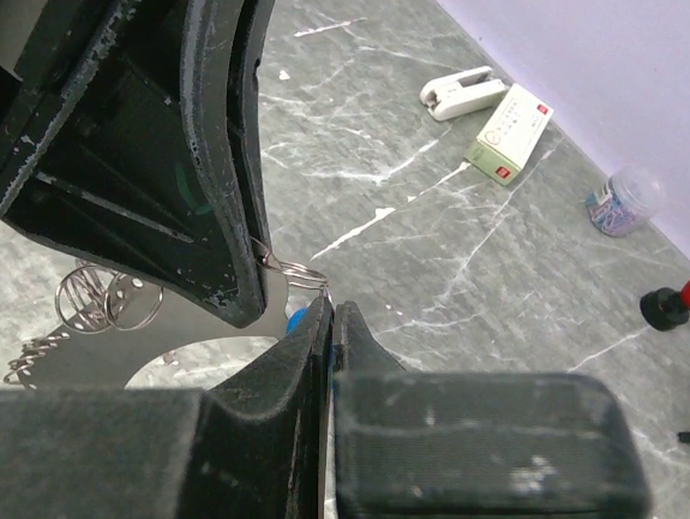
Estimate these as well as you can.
- pixel (579, 297) camera distance: 45.6 cm.
- closer to viewer pixel (279, 449) vs pixel (267, 367): Pixel (279, 449).
- d(pixel (267, 367), pixel (579, 297)): 43.9 cm.
- pixel (203, 147) vs pixel (564, 484) closest: Pixel (564, 484).
- further back: pixel (253, 112) or pixel (597, 160): Pixel (597, 160).
